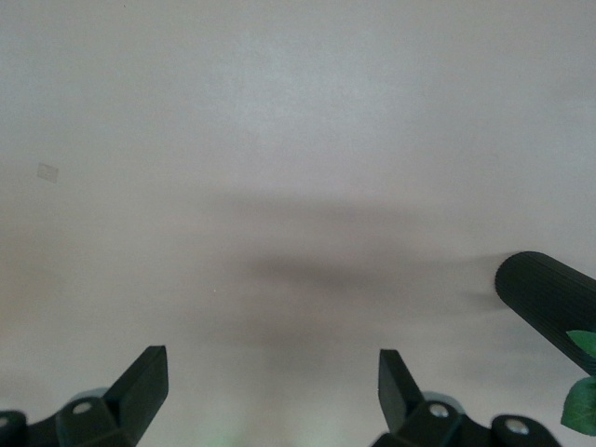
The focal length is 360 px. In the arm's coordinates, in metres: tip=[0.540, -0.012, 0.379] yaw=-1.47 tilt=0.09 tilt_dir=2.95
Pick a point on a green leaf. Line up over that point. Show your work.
Green leaf: pixel (579, 403)
Spot straight below the gripper: (297, 213)
Offset right in the picture ~ 0.255 m
Offset up in the picture ~ -0.132 m
Picture right, in the arm's axes = (cos(yaw), sin(yaw)) = (cos(-1.47), sin(-1.47)) = (0.101, -0.995)
Picture up, in the arm's axes = (-sin(yaw), cos(yaw)) = (0.995, 0.101)
Move = offset right * picture right + offset up * picture up = 0.255 * (0.101, -0.995) + (-0.132) * (0.995, 0.101) = (-0.106, -0.267) m
New position = tip + move = (0.540, -0.012) + (-0.106, -0.267) = (0.434, -0.279) m
Distance to move = sqrt((-0.106)**2 + (-0.267)**2) = 0.287 m
Lined up before the move (within 0.02 m)? 0.287 >= 0.02, so no
